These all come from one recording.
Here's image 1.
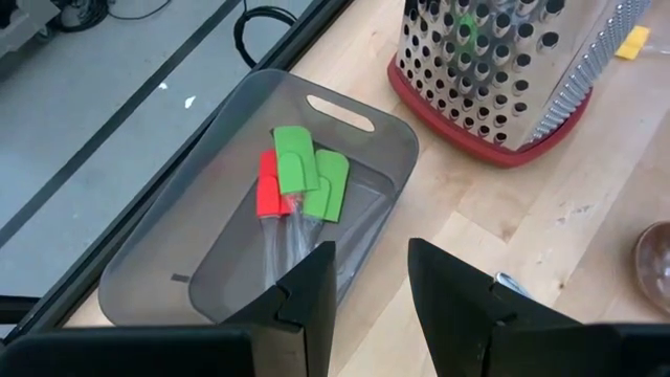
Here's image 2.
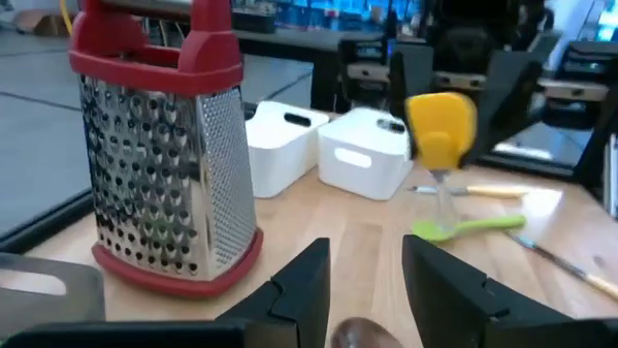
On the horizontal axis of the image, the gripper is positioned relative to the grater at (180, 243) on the right.
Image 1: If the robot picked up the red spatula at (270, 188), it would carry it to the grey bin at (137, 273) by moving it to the left in the frame.
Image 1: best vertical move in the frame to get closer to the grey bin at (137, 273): down
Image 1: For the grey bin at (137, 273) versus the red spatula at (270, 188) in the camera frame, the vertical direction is down.
